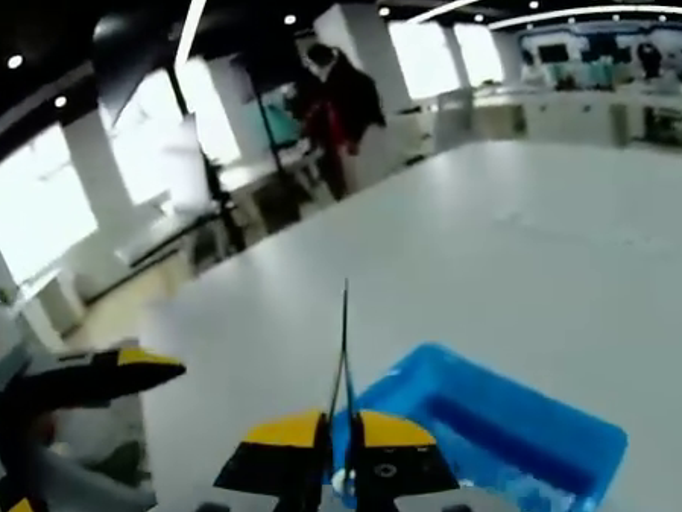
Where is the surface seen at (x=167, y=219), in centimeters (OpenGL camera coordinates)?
(-51.7, 10.8, -86.0)

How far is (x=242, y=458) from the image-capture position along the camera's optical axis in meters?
0.07

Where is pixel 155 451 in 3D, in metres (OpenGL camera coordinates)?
(-0.196, -0.209, -0.254)

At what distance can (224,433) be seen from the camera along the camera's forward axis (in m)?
0.27

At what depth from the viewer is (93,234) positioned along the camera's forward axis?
2.96 m

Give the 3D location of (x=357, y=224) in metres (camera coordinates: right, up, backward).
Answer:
(0.034, 0.065, -0.656)

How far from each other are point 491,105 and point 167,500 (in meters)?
3.27

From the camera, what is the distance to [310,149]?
7.053 feet

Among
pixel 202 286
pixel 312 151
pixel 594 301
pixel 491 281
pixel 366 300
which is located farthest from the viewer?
pixel 312 151

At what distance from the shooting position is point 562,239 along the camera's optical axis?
372mm

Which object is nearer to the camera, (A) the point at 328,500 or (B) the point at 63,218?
(A) the point at 328,500

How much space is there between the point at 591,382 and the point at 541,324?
0.285 feet

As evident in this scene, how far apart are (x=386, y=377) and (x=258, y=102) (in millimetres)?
1807

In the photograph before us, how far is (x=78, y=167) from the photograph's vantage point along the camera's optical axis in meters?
2.69

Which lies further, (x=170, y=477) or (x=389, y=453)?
(x=170, y=477)

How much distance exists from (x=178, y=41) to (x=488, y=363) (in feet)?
12.87

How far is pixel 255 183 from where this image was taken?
75.14 inches

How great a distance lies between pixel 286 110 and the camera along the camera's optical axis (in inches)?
68.03

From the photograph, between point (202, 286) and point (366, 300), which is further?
point (202, 286)

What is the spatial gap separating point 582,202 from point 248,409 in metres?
0.58

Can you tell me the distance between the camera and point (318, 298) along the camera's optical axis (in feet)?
1.47

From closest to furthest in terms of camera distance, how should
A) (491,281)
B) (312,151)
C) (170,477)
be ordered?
1. (170,477)
2. (491,281)
3. (312,151)

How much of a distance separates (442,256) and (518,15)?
6.03m
